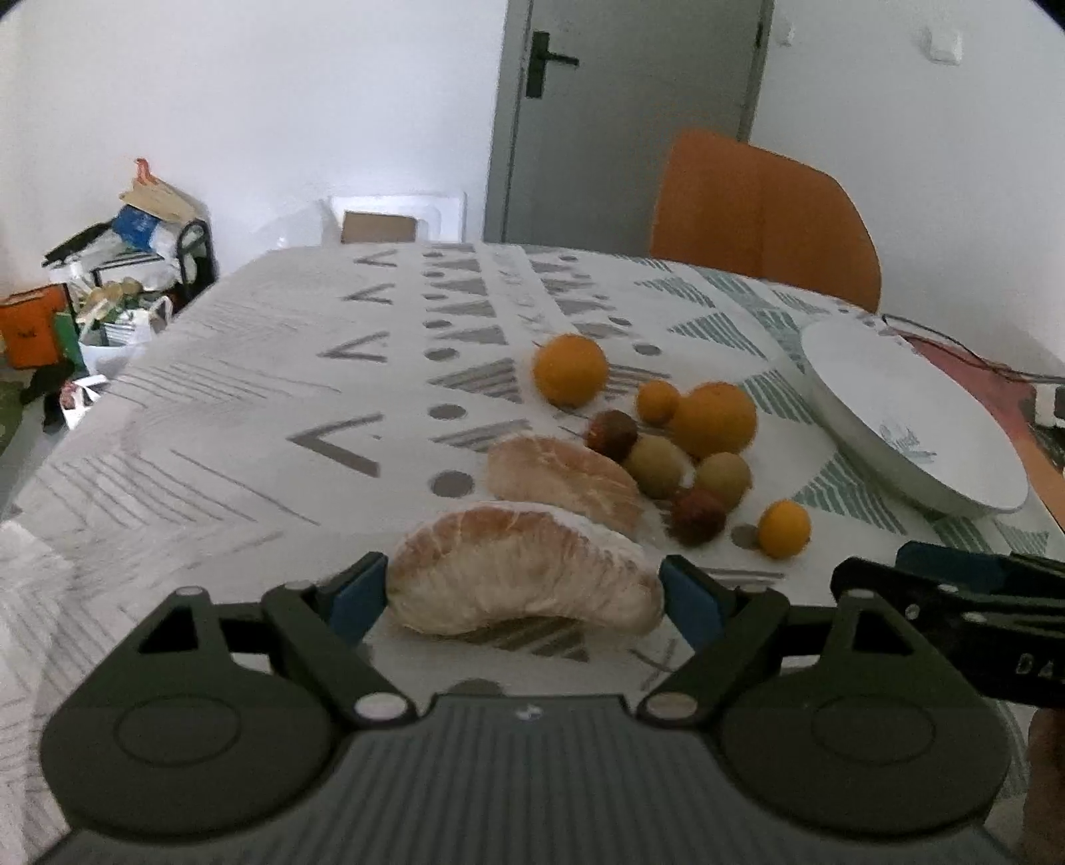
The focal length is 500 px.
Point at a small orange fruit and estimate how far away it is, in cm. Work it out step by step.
Position in the image: (571, 367)
Opposite edges: (539, 391), (600, 349)
Size in pixels = sqrt((600 - 539)^2 + (391 - 349)^2) = 74 px
Actual size: about 3.8 cm
Depth = focal length * actual size / size in pixels = 500 * 3.8 / 74 = 25.7 cm
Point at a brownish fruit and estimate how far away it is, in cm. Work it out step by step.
Position in the image: (612, 434)
Opposite edges: (590, 422), (634, 444)
Size in pixels = sqrt((634 - 590)^2 + (444 - 422)^2) = 49 px
Actual size: about 2.1 cm
Depth = focal length * actual size / size in pixels = 500 * 2.1 / 49 = 21.4 cm
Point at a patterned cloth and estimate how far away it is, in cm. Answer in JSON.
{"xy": [331, 398], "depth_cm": 23.4}
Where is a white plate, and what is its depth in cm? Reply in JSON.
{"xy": [892, 406], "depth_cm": 29.7}
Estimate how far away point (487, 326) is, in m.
0.30
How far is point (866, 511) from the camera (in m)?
0.21
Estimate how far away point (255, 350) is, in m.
0.26
